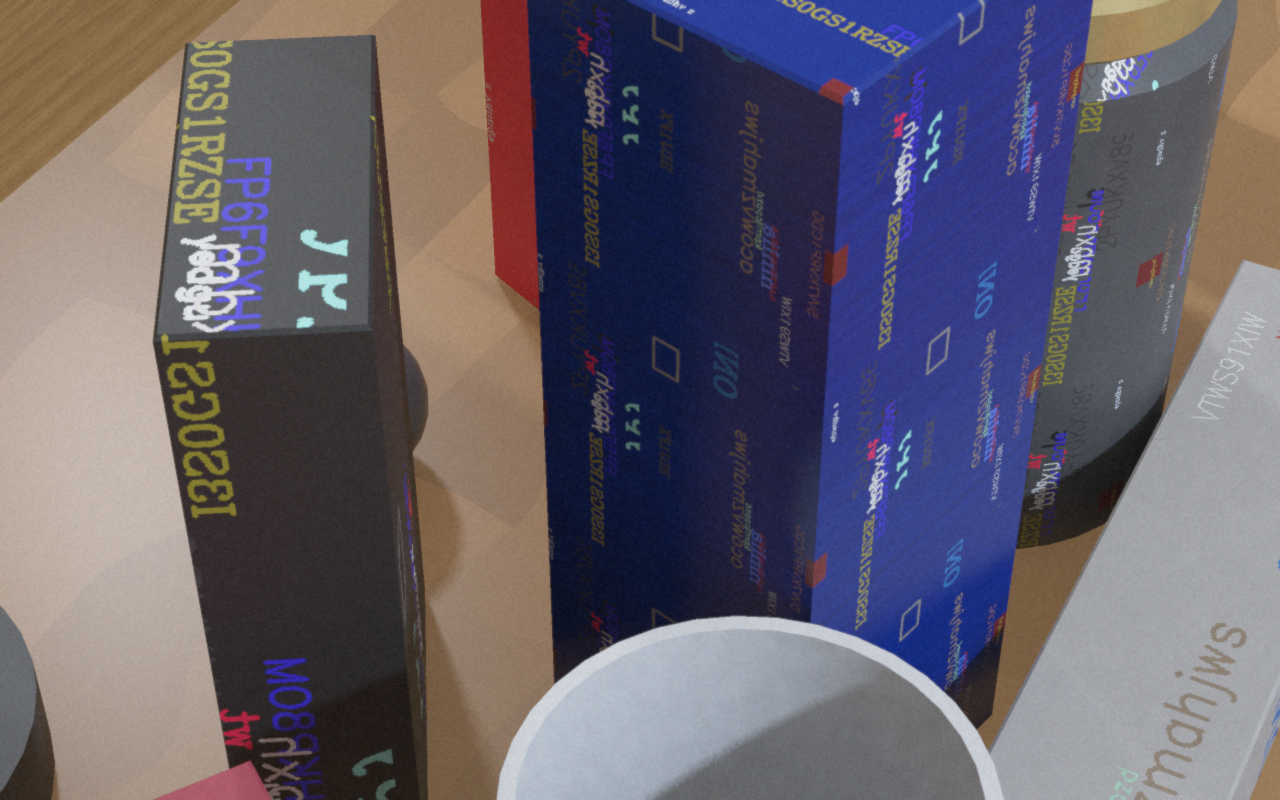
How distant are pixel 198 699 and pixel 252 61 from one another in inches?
6.20

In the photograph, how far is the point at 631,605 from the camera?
0.482 metres

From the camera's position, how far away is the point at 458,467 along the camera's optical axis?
601mm

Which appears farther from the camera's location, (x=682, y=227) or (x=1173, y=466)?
(x=1173, y=466)

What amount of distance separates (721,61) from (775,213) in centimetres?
2.6

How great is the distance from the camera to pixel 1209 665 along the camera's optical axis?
503 mm

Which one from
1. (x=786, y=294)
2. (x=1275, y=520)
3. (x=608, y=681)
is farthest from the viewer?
(x=1275, y=520)

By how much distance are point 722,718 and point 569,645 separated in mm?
60

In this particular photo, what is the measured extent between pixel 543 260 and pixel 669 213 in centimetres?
3.9

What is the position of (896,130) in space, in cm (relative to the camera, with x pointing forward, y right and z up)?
(38.4, 4.0, 4.2)

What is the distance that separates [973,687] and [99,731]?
0.623 ft

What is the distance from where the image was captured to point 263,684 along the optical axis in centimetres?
46.0

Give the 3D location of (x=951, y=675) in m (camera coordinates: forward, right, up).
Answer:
(0.511, 0.064, -0.057)

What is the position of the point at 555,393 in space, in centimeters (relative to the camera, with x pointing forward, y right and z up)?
(46.1, -1.6, 0.1)

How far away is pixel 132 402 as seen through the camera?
2.031 ft

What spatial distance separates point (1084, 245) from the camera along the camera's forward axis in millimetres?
512

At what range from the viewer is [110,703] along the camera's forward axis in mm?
546

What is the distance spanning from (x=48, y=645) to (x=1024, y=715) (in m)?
0.221

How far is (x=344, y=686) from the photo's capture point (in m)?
0.462

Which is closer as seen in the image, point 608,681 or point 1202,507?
point 608,681

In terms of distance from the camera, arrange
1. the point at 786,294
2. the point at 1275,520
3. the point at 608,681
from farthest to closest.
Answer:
the point at 1275,520
the point at 608,681
the point at 786,294

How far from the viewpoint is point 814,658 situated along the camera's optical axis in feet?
1.447

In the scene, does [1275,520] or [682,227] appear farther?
[1275,520]
